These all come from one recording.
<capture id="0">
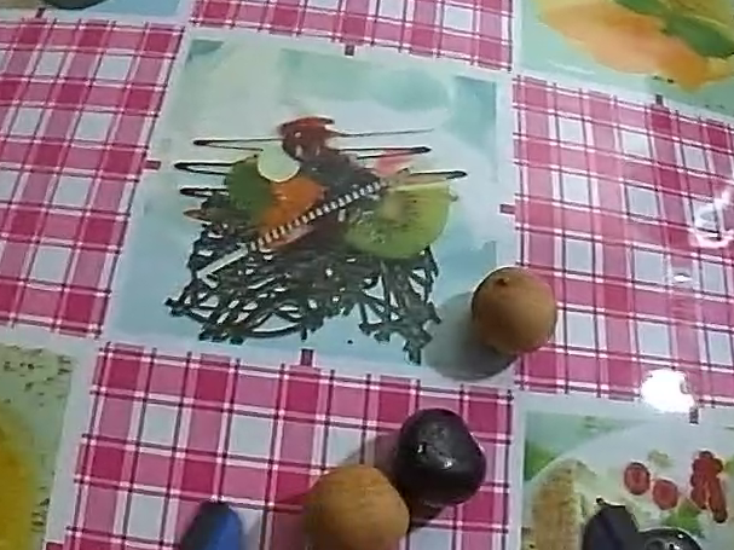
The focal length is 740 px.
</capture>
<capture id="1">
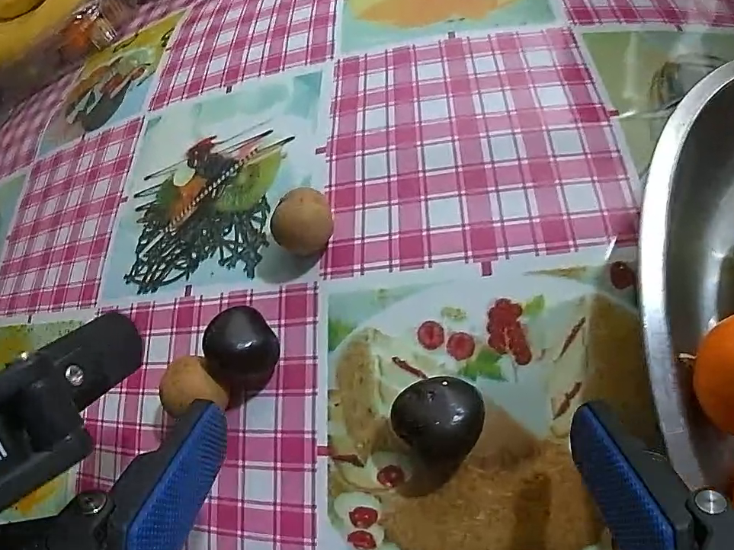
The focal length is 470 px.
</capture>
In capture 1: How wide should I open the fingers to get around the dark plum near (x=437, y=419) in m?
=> Around 0.025 m.
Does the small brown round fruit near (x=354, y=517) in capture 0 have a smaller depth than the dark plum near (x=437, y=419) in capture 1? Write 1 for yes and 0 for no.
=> 0
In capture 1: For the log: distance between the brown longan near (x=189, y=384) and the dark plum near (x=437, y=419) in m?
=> Around 0.082 m.
